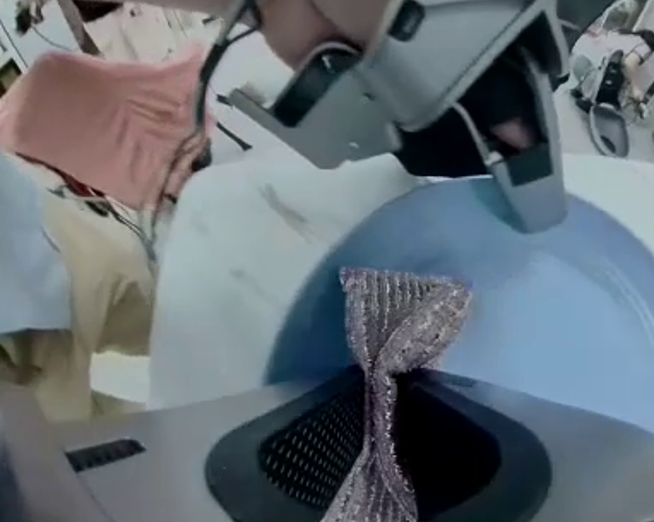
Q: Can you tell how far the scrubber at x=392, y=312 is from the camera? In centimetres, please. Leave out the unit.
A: 11.0
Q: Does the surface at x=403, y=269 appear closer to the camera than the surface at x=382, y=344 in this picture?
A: no
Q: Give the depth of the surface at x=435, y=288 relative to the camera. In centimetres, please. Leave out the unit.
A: 10.7
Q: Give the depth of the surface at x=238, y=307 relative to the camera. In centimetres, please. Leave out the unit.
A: 15.2
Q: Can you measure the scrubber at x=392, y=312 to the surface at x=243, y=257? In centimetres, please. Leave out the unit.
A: 10.1
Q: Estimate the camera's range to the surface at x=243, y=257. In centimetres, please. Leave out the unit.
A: 16.5
